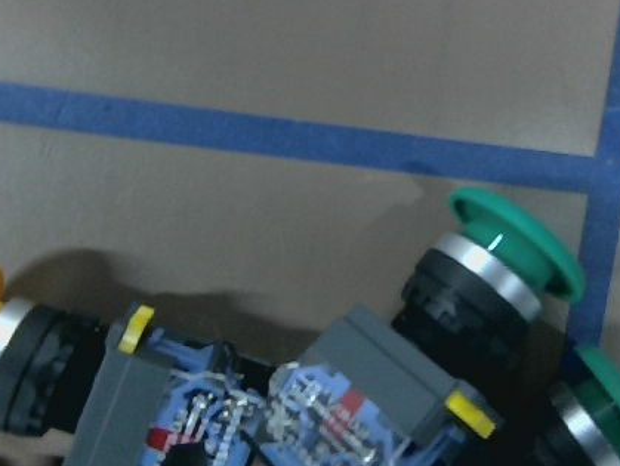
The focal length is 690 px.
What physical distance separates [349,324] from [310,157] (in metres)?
0.05

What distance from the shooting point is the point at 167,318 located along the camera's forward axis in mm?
186

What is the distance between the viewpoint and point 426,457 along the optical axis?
15.1 cm

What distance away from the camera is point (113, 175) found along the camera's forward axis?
0.596 ft

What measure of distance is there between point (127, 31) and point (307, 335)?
9.2 centimetres

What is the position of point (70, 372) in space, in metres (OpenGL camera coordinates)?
(-0.055, -0.032, -0.164)

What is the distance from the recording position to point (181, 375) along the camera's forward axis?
6.33 inches

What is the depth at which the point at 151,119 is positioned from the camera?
0.589 ft

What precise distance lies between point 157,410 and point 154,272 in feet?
0.13

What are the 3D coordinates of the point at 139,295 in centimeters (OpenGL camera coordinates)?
(-4.5, -1.6, -18.6)

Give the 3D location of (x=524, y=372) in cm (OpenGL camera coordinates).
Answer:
(5.9, -3.8, -18.7)

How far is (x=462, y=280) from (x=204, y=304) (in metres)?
0.07

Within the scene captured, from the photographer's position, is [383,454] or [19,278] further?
[19,278]

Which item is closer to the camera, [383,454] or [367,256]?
[383,454]

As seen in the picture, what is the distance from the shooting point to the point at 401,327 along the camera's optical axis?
158mm

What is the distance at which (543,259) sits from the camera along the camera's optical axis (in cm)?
15.3

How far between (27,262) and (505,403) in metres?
0.13

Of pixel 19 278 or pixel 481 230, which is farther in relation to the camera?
pixel 19 278

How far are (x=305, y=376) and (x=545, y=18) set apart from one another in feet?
0.36

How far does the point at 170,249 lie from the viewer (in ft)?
0.60

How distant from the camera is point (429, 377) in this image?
146mm
